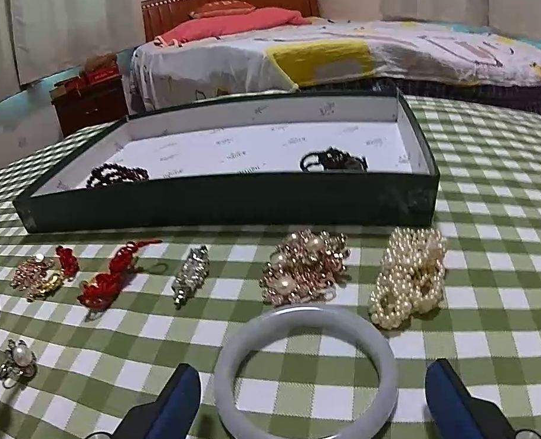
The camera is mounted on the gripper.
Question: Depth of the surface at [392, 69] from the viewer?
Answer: approximately 68.2 cm

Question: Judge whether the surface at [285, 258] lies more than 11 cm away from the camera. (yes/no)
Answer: yes

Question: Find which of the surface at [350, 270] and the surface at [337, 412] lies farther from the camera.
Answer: the surface at [350, 270]

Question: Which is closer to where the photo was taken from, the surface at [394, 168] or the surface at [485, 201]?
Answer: the surface at [485, 201]

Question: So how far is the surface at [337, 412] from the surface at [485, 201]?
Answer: approximately 18.5 cm

